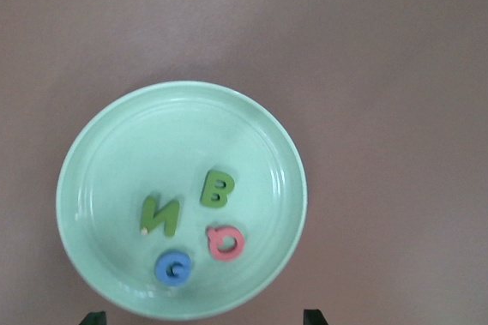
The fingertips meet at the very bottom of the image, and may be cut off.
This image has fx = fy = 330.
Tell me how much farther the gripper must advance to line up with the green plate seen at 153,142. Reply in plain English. Counting only the direction the gripper points, the green plate seen at 153,142 is ahead of the jaw tips by 11.4 cm.
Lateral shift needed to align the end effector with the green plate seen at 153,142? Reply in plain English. Seen from the wrist camera, the green plate seen at 153,142 is offset from the fingertips by 4.7 cm to the left.
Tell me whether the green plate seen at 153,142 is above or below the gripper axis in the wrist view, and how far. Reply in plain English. In the wrist view, the vertical jog that puts the tool tip in line with the green plate seen at 153,142 is 8.9 cm up.
